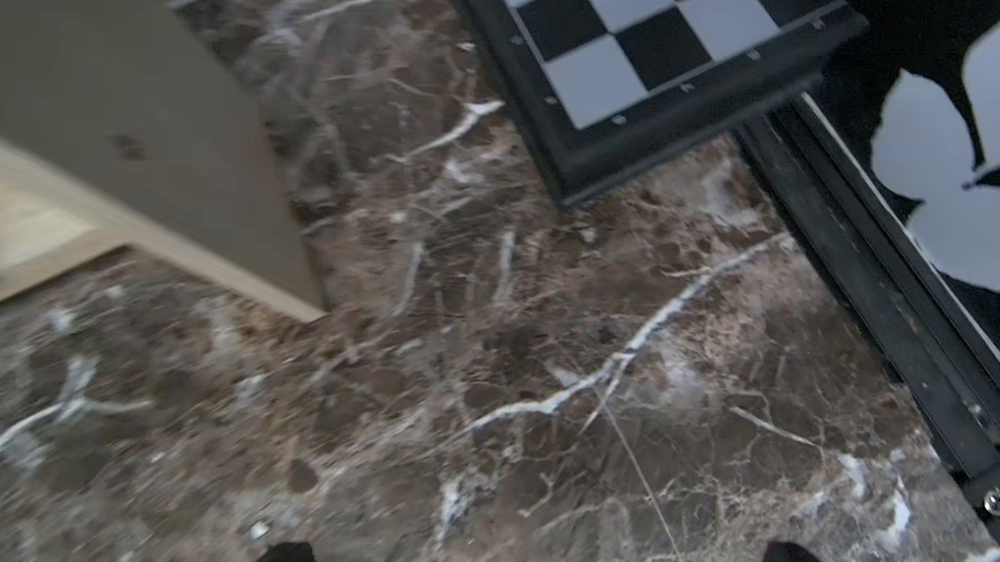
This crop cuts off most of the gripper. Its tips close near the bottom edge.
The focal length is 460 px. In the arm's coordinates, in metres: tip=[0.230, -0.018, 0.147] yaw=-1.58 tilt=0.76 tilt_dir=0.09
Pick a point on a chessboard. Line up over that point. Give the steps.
Chessboard: pixel (652, 10)
Spot straight below the gripper: (556, 494)
Gap right in the image ≈ 0.054 m
Gap up in the image ≈ 0.233 m
Image right, in the arm's axes = (cos(yaw), sin(yaw)) = (cos(-1.58), sin(-1.58)) = (-0.009, -1.000)
Image up, in the arm's axes = (-sin(yaw), cos(yaw)) = (1.000, -0.009)
Move = gap right × image right + gap up × image up = 0.054 × (-0.009, -1.000) + 0.233 × (1.000, -0.009) = (0.233, -0.056) m
Target = tip + move = (0.230, -0.018) + (0.233, -0.056) = (0.463, -0.074) m
Distance to move = √(0.233² + (-0.056)²) = 0.240 m
Lined up before moving (within 0.02 m)? 0.240 ≥ 0.02, so no
